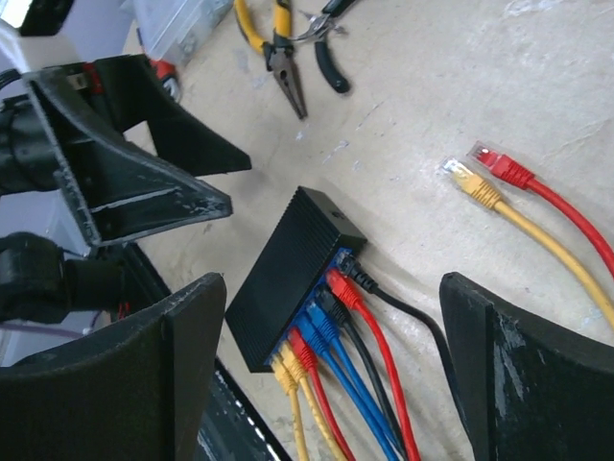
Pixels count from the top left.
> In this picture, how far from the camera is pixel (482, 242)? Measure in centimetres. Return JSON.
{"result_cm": 25.3}
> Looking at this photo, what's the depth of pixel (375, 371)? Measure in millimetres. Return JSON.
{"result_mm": 279}
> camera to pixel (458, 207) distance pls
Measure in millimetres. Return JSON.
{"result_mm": 265}
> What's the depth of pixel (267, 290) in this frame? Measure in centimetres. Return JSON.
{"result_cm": 33.4}
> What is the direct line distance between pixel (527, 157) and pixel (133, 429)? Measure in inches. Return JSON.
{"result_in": 9.6}
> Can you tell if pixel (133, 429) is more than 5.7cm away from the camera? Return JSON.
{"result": true}
